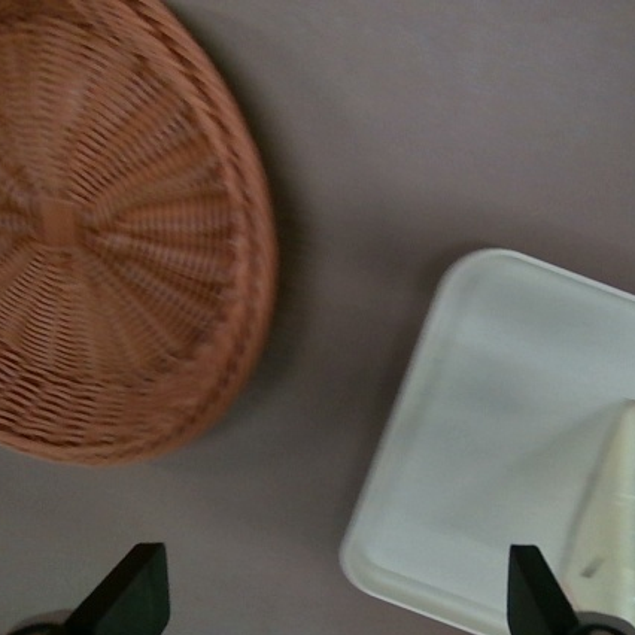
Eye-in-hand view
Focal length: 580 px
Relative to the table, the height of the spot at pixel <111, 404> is 23mm.
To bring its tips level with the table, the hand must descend 206mm.
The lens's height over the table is 336mm.
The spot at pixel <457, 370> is 0mm above the table.
